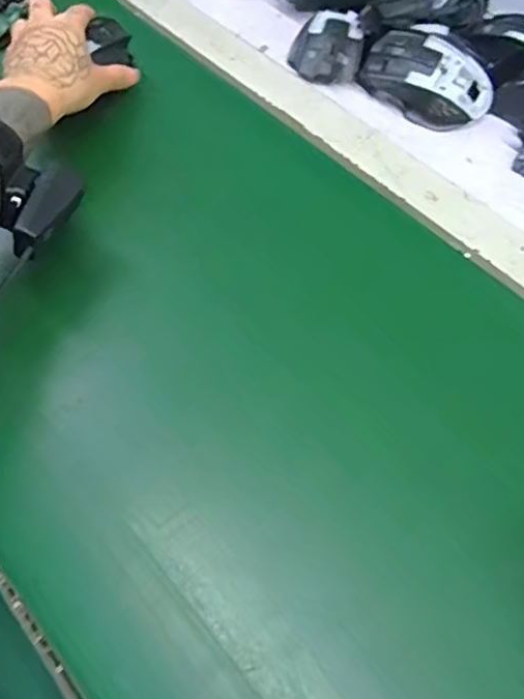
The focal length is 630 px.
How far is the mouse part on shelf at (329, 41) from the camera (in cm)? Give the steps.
Edges: (296, 35), (380, 35)
Real span ~ 8.3 cm
Apparent span = 380 - 296 = 84 px
Distance = focal length * real span / apparent span = 630 * 8.3 / 84 = 62.2 cm
